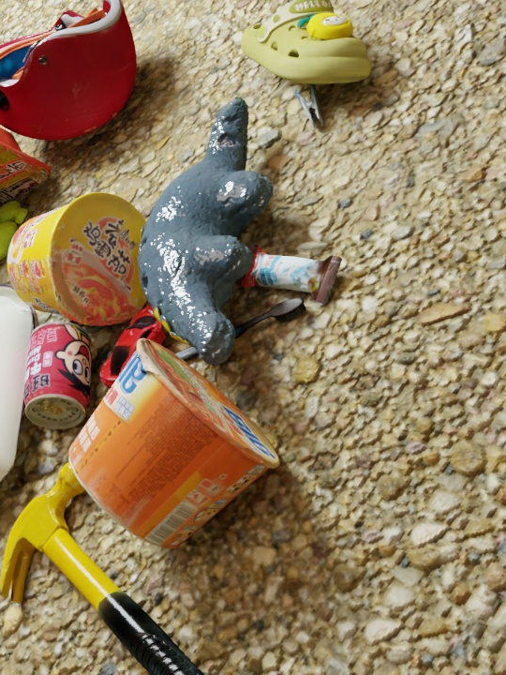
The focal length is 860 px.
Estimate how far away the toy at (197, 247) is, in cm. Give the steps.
Edges: (237, 98), (175, 336)
Actual size ≈ 24.0 cm
Apparent size = √((237 − 175)² + (336 − 98)²) = 246 px
Distance = focal length × actual size ÷ apparent size = 860 × 24.0 ÷ 246 = 83.9 cm
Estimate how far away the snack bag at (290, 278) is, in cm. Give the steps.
Edges: (251, 264), (335, 281)
Actual size ≈ 8.0 cm
Apparent size = √((335 − 251)² + (281 − 264)²) = 86 px
Distance = focal length × actual size ÷ apparent size = 860 × 8.0 ÷ 86 = 80.0 cm
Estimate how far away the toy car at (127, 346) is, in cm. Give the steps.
Edges: (99, 377), (160, 321)
Actual size ≈ 8.2 cm
Apparent size = √((160 − 99)² + (377 − 321)²) = 83 px
Distance = focal length × actual size ÷ apparent size = 860 × 8.2 ÷ 83 = 85.0 cm
